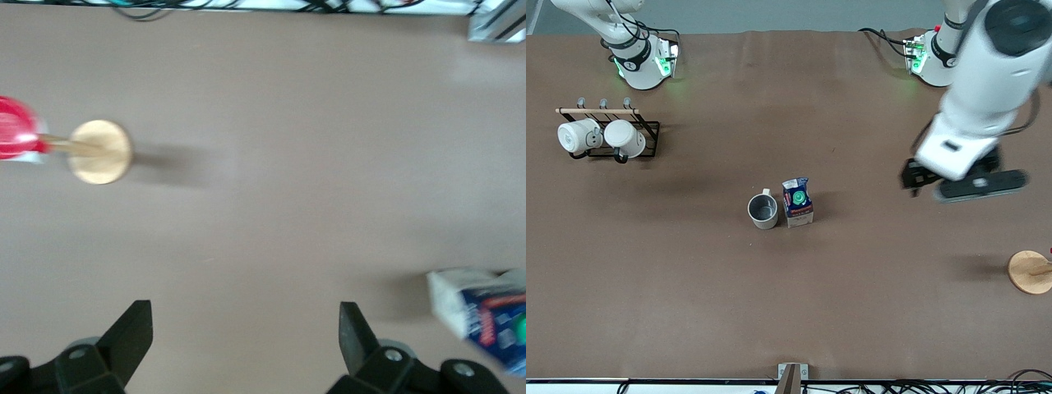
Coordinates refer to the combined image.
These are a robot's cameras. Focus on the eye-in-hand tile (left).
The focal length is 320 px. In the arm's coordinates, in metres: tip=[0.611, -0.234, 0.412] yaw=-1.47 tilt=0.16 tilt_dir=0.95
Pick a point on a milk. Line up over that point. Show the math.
Milk: at (484, 317)
Going straight down, the gripper lands at: (288, 239)
Error right in the image ≈ 0.250 m
Error up in the image ≈ -0.085 m
Image right, in the arm's axes = (cos(yaw), sin(yaw)) = (cos(-1.47), sin(-1.47)) = (0.101, -0.995)
Image up, in the arm's axes = (-sin(yaw), cos(yaw)) = (0.995, 0.101)
Move = error right * image right + error up * image up = 0.250 * (0.101, -0.995) + (-0.085) * (0.995, 0.101) = (-0.059, -0.257) m
New position = tip + move = (0.611, -0.234) + (-0.059, -0.257) = (0.552, -0.491) m
Length of the move = sqrt((-0.059)^2 + (-0.257)^2) = 0.264 m
Already lined up (within 0.02 m)? 0.264 >= 0.02, so no
